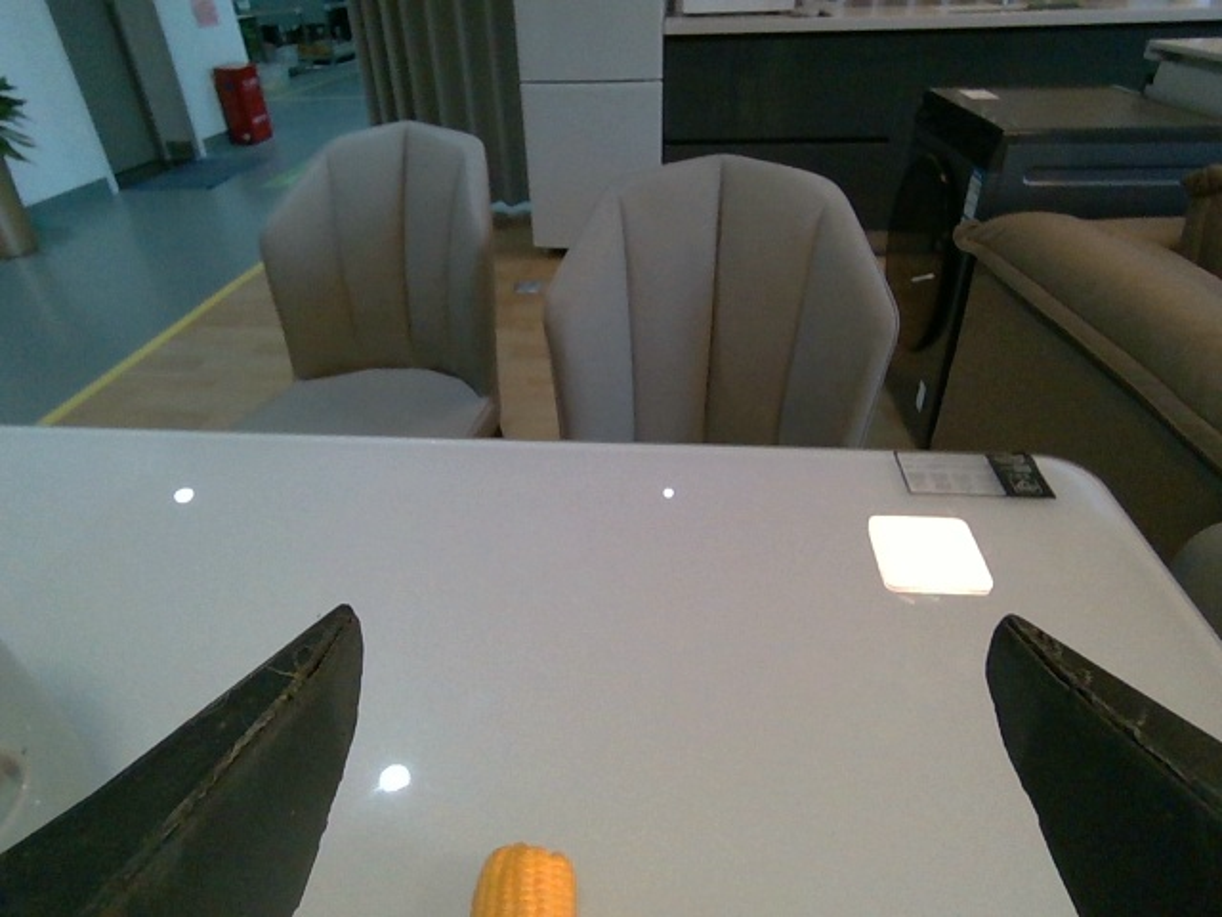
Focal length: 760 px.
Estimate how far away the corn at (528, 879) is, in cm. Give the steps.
Actual size ≈ 4.6 cm
Endpoints: (480, 879), (573, 879)
Apparent size = 573 − 480 = 93 px
Depth = focal length × actual size / apparent size = 760 × 4.6 / 93 = 37.6 cm
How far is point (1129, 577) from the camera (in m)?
0.65
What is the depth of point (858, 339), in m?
0.95
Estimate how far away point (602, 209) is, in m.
1.00
